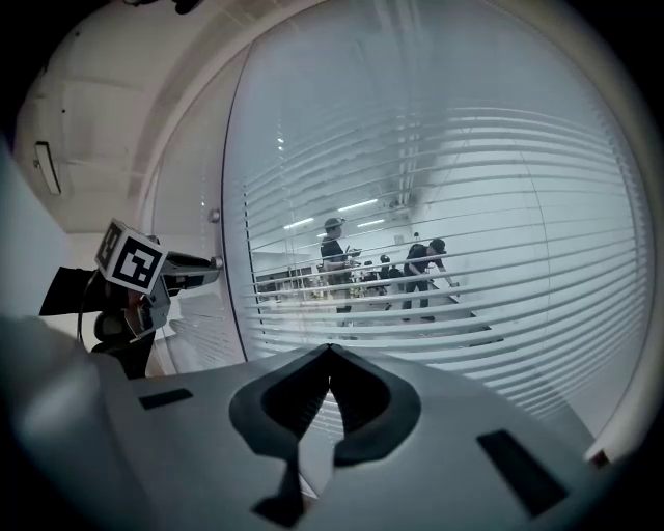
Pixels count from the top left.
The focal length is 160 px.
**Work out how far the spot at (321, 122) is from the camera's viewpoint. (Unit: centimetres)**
Approx. 21 cm

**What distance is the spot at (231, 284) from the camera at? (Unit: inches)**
Approx. 12 in

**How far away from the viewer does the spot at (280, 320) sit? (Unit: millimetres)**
Approx. 259 mm

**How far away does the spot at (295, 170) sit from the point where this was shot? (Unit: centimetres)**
Approx. 24 cm

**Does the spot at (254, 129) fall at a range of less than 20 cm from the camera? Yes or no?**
No

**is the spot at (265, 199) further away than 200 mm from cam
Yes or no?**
Yes

